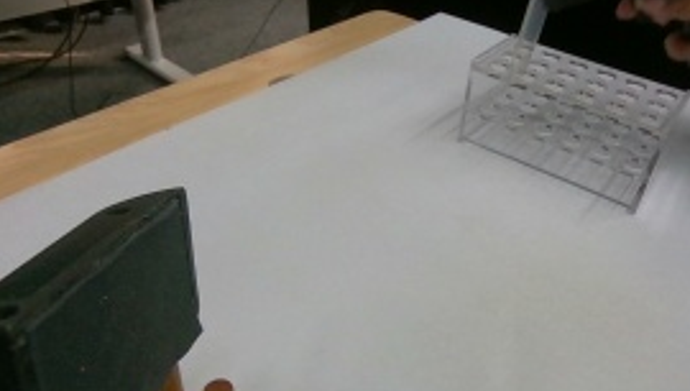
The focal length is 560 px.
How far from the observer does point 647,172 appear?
371mm

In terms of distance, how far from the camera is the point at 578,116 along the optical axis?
38.5 centimetres

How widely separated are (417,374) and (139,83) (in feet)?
5.83

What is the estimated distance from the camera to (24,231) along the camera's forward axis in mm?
370

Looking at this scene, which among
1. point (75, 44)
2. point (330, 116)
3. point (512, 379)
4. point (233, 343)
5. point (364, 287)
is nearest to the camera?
point (512, 379)

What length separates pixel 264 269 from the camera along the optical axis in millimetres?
346

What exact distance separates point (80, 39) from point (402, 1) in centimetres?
125.7

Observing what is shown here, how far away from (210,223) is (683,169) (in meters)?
0.38

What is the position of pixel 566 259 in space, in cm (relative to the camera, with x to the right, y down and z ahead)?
(14.6, 4.2, 35.2)

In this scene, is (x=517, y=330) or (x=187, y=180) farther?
(x=187, y=180)

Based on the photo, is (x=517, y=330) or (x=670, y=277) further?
(x=670, y=277)

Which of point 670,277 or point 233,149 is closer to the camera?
point 670,277

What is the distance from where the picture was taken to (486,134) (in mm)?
444

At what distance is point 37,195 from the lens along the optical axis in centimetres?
39.9

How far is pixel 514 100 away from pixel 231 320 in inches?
10.14

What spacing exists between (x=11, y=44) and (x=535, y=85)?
6.927ft

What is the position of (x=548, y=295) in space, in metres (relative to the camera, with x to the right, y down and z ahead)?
(0.125, 0.061, 0.328)

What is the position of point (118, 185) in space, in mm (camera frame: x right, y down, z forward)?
(-156, -7, 409)

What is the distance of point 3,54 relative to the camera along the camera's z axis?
1.95 metres

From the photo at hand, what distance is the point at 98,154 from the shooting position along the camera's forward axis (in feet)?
1.55

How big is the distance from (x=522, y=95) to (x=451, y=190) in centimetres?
9.0

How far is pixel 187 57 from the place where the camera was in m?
2.02

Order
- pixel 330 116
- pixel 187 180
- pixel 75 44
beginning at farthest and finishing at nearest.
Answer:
pixel 75 44
pixel 330 116
pixel 187 180
